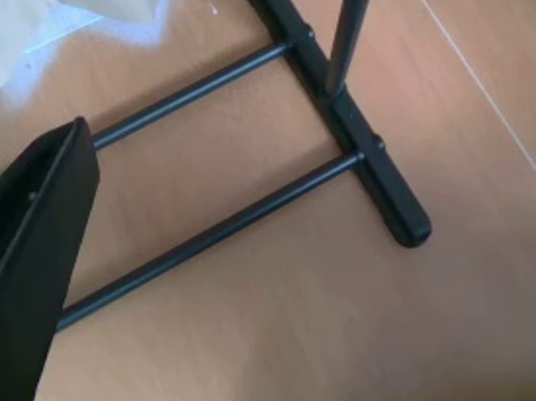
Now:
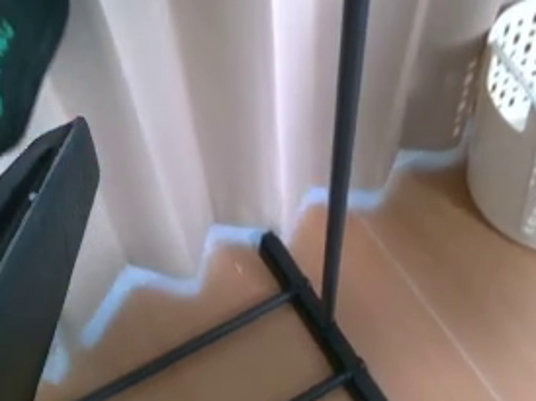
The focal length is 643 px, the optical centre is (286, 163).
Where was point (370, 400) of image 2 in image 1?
[387, 188]
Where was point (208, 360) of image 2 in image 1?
[174, 133]
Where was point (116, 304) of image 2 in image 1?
[46, 54]
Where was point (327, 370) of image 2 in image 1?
[332, 149]
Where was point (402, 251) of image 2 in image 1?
out of view
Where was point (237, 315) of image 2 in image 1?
[212, 74]
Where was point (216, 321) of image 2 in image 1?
[184, 81]
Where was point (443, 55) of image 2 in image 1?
out of view
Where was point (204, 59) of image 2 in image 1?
out of view
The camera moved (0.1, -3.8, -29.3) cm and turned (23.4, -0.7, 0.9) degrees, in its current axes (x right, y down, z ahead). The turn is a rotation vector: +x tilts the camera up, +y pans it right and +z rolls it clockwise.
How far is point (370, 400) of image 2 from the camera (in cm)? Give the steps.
Match in image 1: (387, 188)
Lens distortion: small
Corrected for the turn = (387, 188) rotated by (-23.4, 0.7, -0.9) degrees = (409, 470)
Parallax in y = 470 - 400 = 70 px
Pixels from centre = 470 - 163 = 307 px
Depth = (focal length × move down - pixels from centre × move ahead) / parallax = (643 × (-3.8) - 307 × (-29.3)) / 70 = (-2443.4 - (-8995.1)) / 70 = 6551.7 / 70 = 93.6 cm
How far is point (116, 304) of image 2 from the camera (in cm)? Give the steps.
Match in image 1: (46, 54)
Lens distortion: small
Corrected for the turn = (46, 54) rotated by (-23.4, 0.7, -0.9) degrees = (52, 324)
Parallax in x = 52 - 116 = -64 px
Pixels from centre = 52 - 286 = -234 px
Depth = (focal length × move right - pixels from centre × move ahead) / parallax = (643 × 0.1 - (-234) × (-29.3)) / (-64) = (64.3 - 6856.2) / (-64) = -6791.9 / (-64) = 106.1 cm
